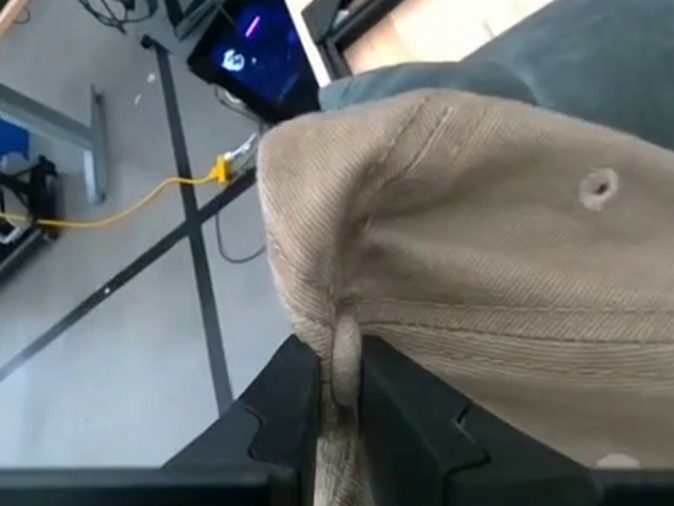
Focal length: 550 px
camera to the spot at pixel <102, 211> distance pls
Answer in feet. 8.0 ft.
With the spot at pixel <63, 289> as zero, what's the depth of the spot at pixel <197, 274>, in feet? -1.6 ft.
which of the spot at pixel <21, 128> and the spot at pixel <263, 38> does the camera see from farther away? The spot at pixel <21, 128>.
